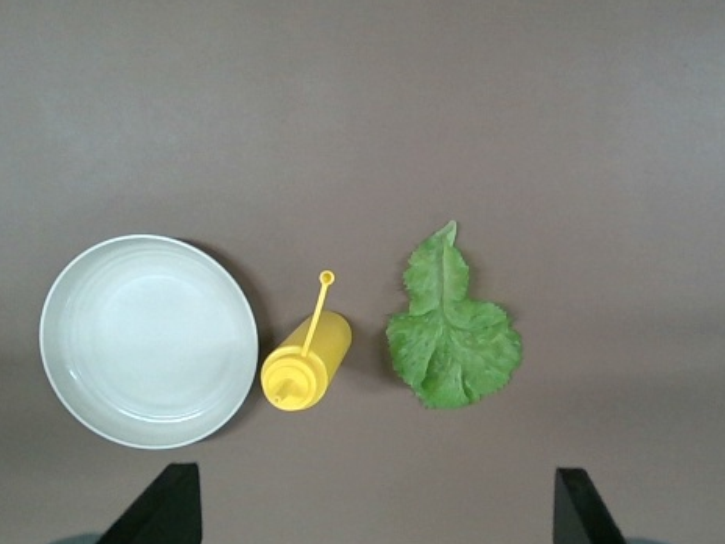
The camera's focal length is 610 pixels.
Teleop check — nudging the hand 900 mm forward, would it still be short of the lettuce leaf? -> No
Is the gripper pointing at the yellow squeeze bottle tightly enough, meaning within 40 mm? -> No
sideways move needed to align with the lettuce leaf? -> Right by 42 mm
